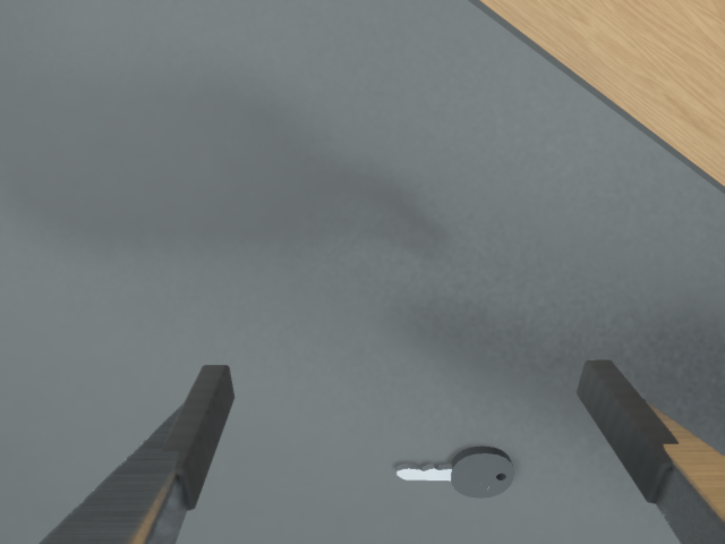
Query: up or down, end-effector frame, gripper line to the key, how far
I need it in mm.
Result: About 87 millimetres down.
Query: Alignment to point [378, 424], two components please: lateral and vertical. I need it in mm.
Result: Shift 3 millimetres to the left and 67 millimetres down.
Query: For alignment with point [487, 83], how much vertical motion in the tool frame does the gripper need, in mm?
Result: Jog 57 millimetres up.
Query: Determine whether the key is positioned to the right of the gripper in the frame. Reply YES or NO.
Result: YES.
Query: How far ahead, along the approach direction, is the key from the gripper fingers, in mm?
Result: Roughly 46 millimetres.
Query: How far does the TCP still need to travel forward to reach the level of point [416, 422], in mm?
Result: Looks like 52 millimetres.
